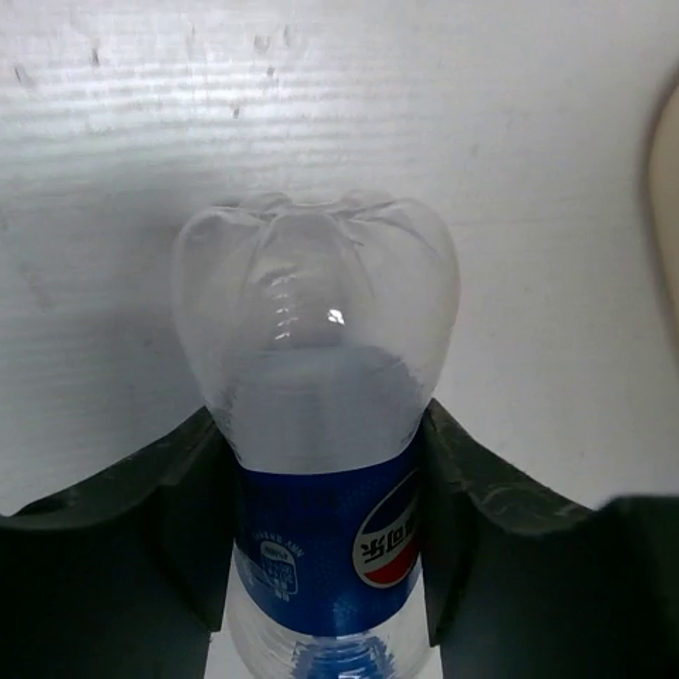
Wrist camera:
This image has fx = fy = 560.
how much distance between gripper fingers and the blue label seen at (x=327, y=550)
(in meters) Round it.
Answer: approximately 0.04 m
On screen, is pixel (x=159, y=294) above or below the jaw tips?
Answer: above
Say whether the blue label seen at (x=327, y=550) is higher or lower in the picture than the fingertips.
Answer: lower
